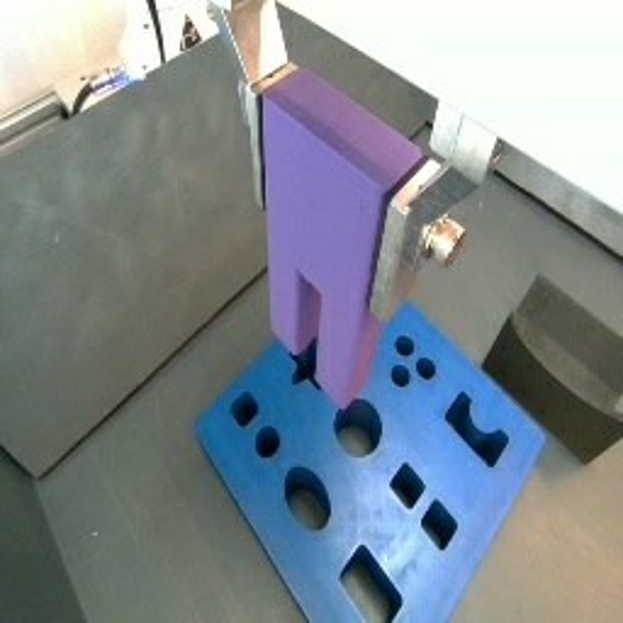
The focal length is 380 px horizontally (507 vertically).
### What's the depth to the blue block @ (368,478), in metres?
About 0.32 metres from the camera.

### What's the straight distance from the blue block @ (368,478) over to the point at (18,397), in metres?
My estimate is 0.33 metres.

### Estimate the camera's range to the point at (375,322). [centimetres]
I'd say 16 centimetres.

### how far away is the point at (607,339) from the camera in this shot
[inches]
It's roughly 16 inches from the lens.

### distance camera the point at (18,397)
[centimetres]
The depth is 35 centimetres.

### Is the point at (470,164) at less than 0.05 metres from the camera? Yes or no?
no

